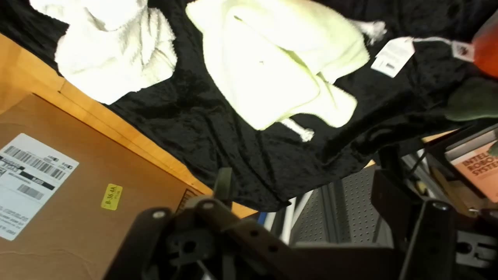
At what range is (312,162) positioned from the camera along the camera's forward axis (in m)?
0.49

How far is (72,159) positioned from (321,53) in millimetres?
461

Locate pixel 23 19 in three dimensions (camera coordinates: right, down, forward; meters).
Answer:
(-0.338, -0.183, 0.426)

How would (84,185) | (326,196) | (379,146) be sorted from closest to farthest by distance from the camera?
1. (379,146)
2. (84,185)
3. (326,196)

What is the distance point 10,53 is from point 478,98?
690 mm

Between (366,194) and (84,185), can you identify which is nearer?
(84,185)

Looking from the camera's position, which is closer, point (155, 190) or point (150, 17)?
point (150, 17)

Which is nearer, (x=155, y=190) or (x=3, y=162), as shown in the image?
(x=3, y=162)

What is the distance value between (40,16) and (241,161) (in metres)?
0.38

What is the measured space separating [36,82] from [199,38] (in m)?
0.34

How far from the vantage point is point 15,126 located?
0.48 meters

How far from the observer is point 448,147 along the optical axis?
0.88 metres

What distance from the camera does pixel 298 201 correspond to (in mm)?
1317

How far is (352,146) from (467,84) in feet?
0.54

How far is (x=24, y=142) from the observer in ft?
1.57

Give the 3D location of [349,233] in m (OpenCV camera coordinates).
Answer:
(0.399, 0.371, 1.151)

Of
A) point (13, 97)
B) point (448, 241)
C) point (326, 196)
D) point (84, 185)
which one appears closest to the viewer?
point (448, 241)

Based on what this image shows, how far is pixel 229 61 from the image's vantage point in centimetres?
34.3

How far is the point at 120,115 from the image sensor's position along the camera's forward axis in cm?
52.1

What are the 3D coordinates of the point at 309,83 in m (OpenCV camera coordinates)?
(0.072, -0.070, 0.345)

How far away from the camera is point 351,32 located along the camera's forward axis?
0.29m

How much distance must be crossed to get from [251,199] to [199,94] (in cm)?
25.9

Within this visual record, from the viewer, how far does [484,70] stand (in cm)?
29.5
